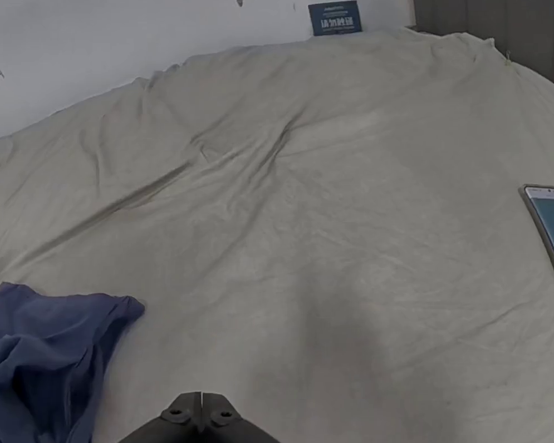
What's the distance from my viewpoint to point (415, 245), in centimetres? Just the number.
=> 25.4
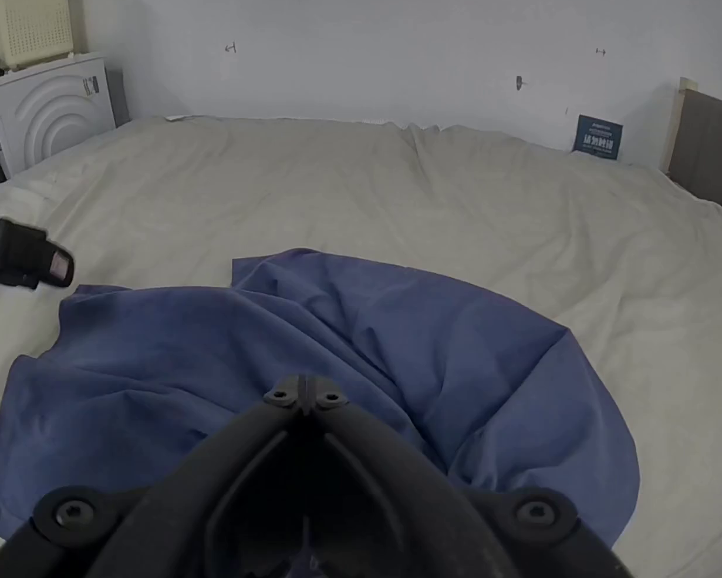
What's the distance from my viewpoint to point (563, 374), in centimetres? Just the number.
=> 20.5
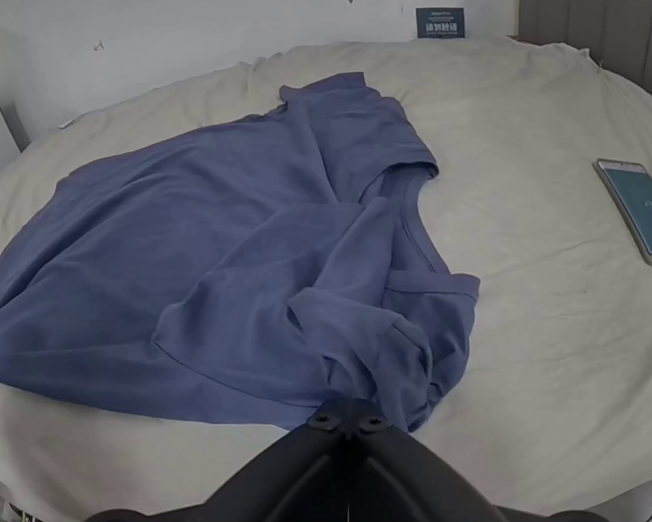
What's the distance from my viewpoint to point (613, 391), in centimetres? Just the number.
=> 15.0
